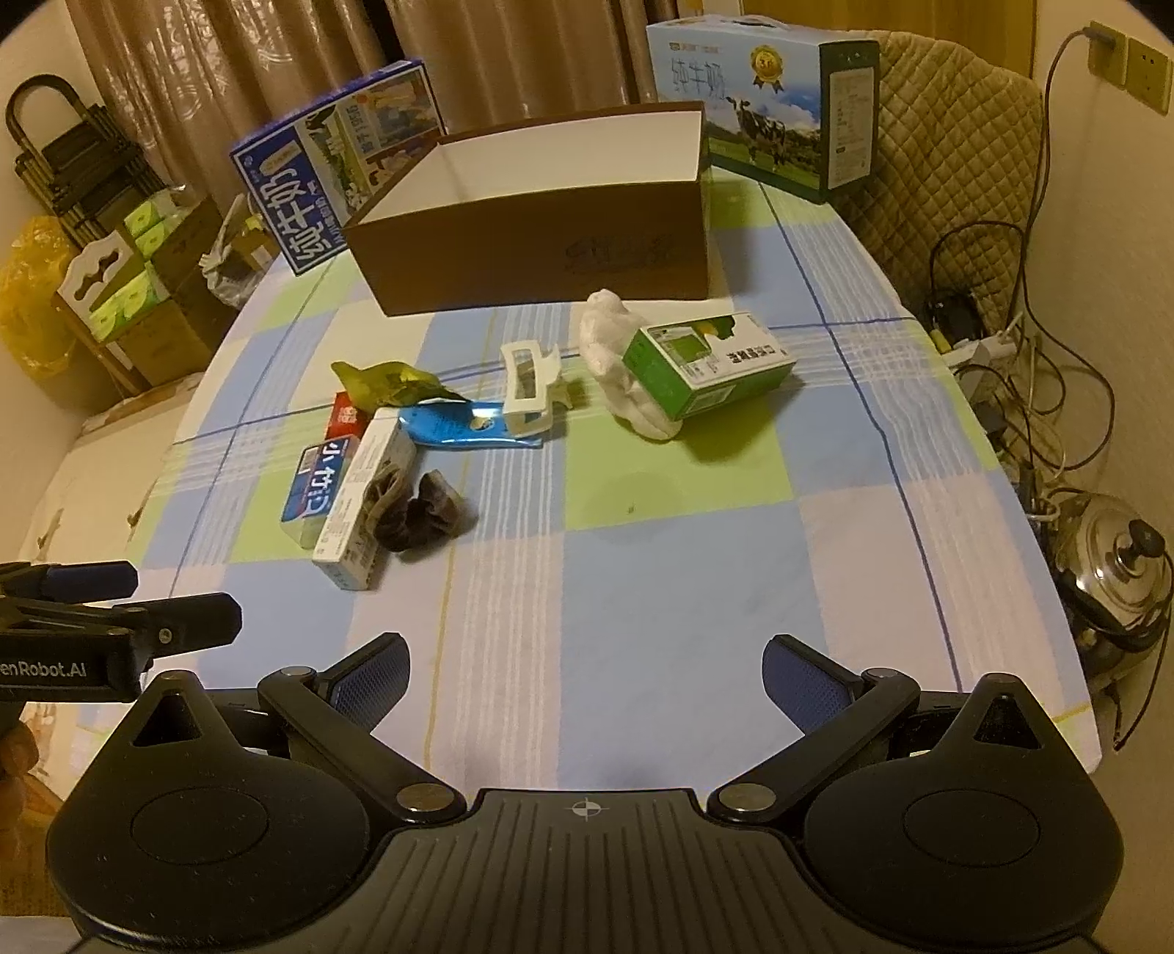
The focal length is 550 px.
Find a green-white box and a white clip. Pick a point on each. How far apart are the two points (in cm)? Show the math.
Green-white box: pixel (695, 365), depth ≈ 32.2 cm
White clip: pixel (536, 385), depth ≈ 39.9 cm
Difference across the image ≈ 10.3 cm
Depth difference = 39.9 − 32.2 = 7.7 cm
Straight-line distance = √(difference across the image² + depth difference²) = √(10.3² + 7.7²) = 12.9 cm
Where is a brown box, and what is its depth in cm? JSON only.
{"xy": [540, 210], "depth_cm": 40.9}
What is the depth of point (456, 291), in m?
0.502
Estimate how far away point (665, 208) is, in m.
0.389
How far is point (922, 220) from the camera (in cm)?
66.6
